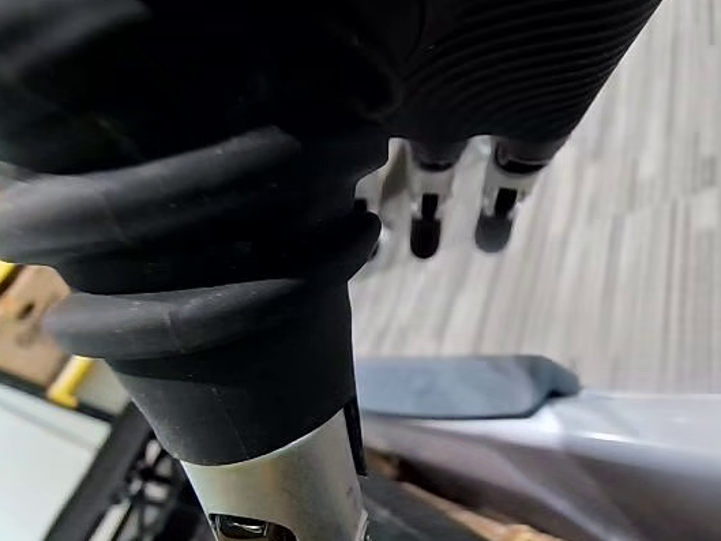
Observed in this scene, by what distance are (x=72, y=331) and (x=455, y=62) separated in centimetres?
7.6

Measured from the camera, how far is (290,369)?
0.091m

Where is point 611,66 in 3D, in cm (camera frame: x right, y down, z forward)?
(4.6, -3.7, 7.8)

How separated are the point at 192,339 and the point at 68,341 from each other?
24mm

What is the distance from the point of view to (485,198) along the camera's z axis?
15.3 centimetres

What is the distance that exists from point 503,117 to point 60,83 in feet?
0.239

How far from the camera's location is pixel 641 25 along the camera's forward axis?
0.070m

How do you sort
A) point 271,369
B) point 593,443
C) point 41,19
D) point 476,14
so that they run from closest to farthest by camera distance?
1. point 41,19
2. point 476,14
3. point 271,369
4. point 593,443

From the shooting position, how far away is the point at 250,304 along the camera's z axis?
0.205 ft

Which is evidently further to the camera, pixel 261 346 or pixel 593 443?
pixel 593 443

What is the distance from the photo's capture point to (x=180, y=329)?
0.060m

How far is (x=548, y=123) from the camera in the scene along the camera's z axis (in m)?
0.087

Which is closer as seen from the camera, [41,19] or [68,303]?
[41,19]

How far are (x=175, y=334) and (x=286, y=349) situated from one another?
0.102 ft

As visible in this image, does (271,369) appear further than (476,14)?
Yes

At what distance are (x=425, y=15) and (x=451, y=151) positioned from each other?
2.17 inches

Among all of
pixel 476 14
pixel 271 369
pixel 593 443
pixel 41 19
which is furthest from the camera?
pixel 593 443

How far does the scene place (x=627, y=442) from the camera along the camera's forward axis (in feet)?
0.571

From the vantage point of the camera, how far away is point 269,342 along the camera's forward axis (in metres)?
0.085

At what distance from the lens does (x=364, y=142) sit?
6.6 cm

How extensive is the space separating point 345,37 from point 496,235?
0.133 meters

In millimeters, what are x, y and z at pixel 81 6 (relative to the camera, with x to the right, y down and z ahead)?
(-26, -25, 41)

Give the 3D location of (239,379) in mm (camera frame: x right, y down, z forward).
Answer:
(-26, 23, 86)
